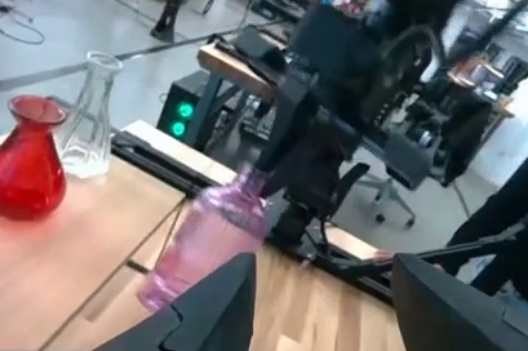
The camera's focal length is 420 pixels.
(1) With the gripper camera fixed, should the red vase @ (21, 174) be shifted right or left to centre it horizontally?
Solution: right
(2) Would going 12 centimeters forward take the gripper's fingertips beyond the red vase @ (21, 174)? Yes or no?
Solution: no
